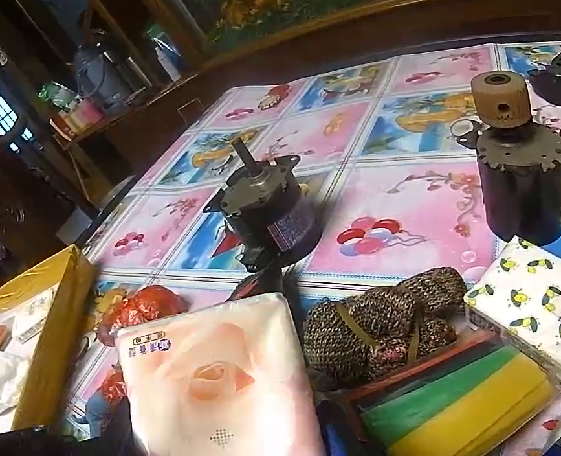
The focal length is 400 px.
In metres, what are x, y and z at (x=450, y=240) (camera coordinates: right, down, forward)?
(0.110, 0.004, 0.242)

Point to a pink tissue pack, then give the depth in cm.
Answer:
(226, 424), 9.4 cm

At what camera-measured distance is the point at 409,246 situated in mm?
254

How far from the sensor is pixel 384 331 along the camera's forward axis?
170 millimetres

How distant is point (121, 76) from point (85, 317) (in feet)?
5.29

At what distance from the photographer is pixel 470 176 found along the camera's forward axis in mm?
281

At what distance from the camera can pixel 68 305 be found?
1.165 ft

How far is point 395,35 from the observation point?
3.642ft

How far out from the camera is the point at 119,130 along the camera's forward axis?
1.71 meters

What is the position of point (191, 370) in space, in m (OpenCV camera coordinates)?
(-0.024, 0.039, 0.102)

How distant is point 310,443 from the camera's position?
0.305ft

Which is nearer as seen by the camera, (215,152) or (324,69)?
(215,152)

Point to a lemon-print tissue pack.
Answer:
(543, 309)

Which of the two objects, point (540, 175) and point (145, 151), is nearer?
point (540, 175)

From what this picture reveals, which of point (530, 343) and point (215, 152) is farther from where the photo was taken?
point (215, 152)

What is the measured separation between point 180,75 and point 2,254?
2.81 m

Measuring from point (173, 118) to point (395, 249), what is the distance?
1529mm

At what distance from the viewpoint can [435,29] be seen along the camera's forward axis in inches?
40.76

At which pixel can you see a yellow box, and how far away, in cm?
[78, 295], 37.9 cm

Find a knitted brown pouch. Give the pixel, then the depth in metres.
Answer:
(376, 321), 0.171 metres

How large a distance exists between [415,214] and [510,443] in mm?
172
